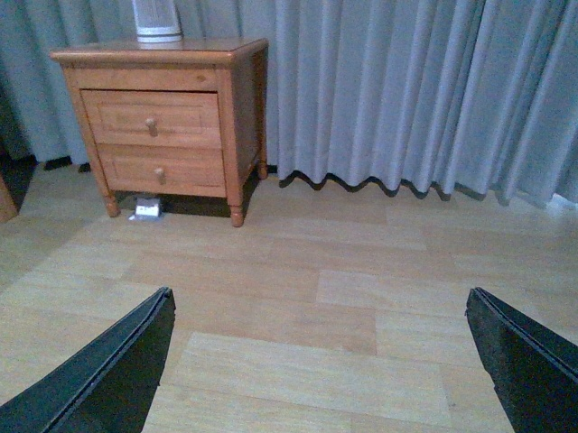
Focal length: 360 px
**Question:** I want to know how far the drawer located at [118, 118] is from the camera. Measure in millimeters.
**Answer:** ~954 millimetres.

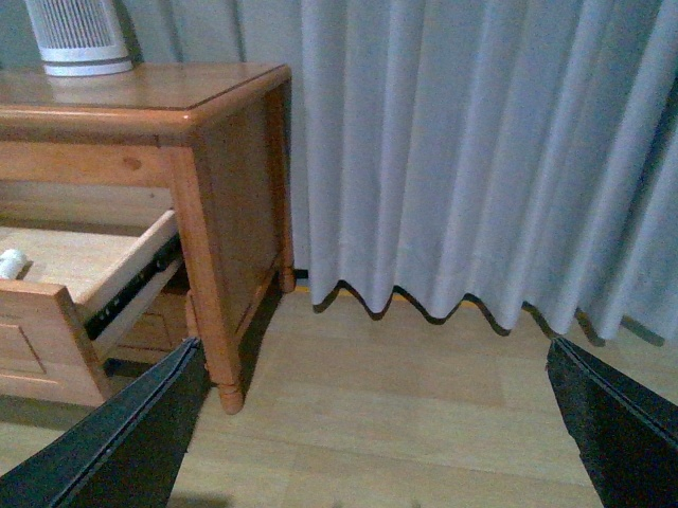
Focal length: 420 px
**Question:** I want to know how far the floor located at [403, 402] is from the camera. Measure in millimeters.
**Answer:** ~750 millimetres.

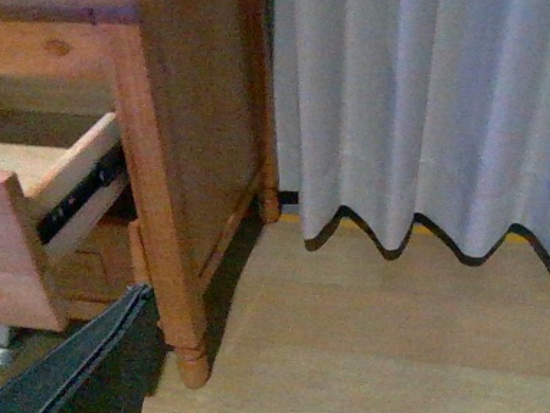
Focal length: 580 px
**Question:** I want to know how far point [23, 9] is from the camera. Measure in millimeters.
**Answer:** ~476 millimetres.

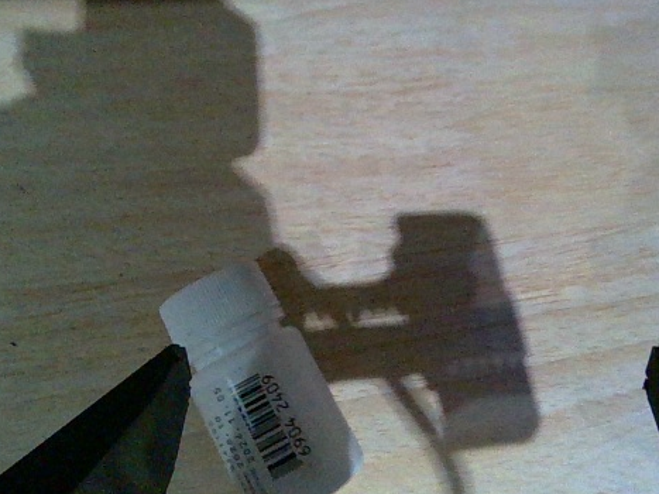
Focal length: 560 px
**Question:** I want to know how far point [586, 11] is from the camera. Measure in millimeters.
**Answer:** ~184 millimetres.

